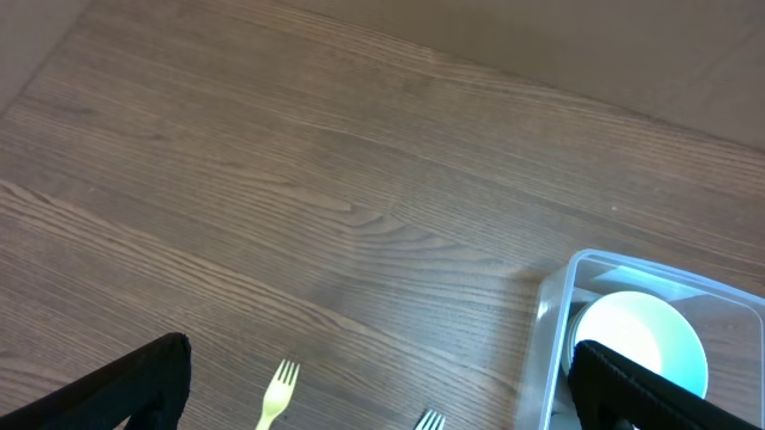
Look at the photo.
TCP to the fork near (x=280, y=389) along tool axis (m) ... 0.207
TCP to the container near (x=723, y=312) along tool axis (m) ... 0.217
gripper aim correction toward the fork near (x=280, y=389) (m; use signs: + is right and down) ... -0.107, 0.263
the container near (x=723, y=312) horizontal side vs hand ... right
